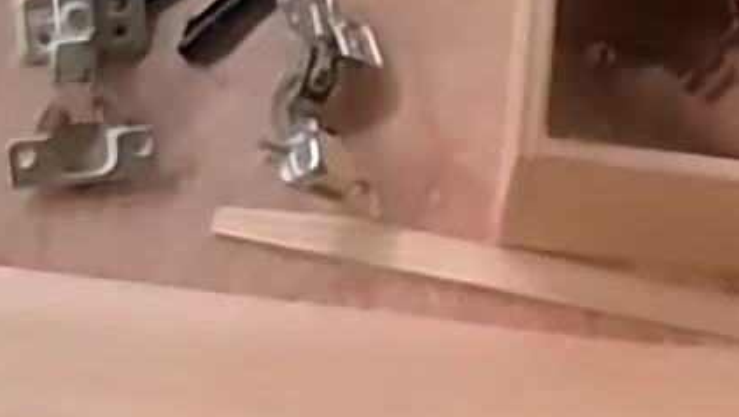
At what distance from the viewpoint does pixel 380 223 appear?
56.3 cm

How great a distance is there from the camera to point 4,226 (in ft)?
1.825

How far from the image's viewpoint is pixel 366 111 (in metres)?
0.576

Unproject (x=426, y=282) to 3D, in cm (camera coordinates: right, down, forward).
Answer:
(2.2, 2.9, 55.4)

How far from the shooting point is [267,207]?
56.2 centimetres

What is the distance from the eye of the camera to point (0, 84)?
1.922 feet

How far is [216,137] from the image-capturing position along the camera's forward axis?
0.574 m

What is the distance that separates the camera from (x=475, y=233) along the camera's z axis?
0.569 m

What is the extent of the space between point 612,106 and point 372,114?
3.89 inches

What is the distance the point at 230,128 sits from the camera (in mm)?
576

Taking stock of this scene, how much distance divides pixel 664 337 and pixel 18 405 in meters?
0.249

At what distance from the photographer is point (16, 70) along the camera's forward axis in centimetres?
58.8

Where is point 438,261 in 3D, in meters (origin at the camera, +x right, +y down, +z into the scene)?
(0.028, 0.021, 0.558)

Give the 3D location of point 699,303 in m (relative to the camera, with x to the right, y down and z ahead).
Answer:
(0.130, 0.037, 0.555)
